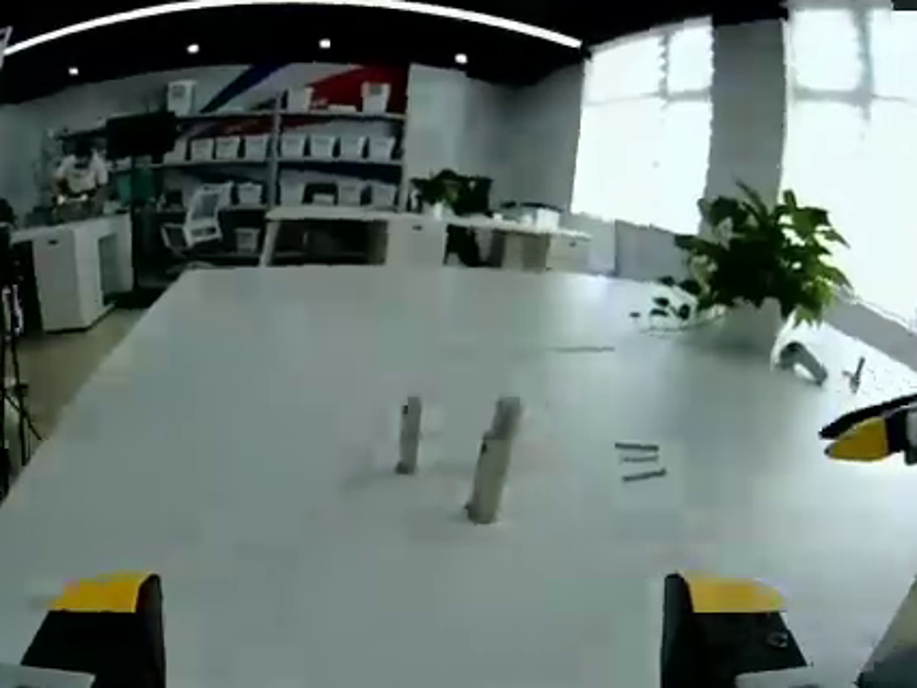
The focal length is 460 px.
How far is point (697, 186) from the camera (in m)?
2.478
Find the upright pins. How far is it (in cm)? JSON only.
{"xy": [493, 475], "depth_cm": 28.6}
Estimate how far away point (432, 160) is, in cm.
365.5
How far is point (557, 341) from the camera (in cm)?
60.8
